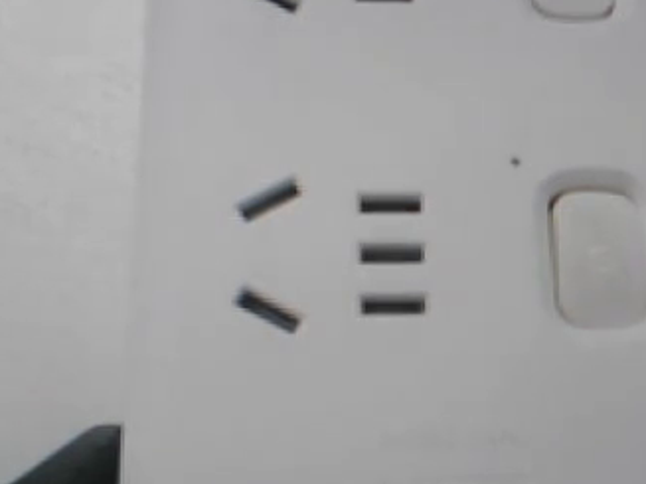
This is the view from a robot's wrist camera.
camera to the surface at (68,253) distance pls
14.3 centimeters
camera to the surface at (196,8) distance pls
12.3 centimeters
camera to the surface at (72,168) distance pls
14.8 centimeters
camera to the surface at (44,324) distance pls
14.0 centimeters
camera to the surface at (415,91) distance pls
11.8 centimeters
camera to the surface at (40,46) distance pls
15.5 centimeters
